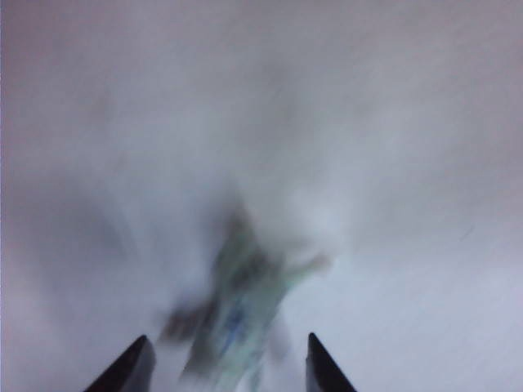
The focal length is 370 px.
Question: How far away along the pointing direction is the zebra doll at pixel column 246, row 303 from the gripper fingertips? In cm, please. Use a full sentence.
Answer: The approach depth from the fingertips to the zebra doll at pixel column 246, row 303 is about 2.9 centimeters.

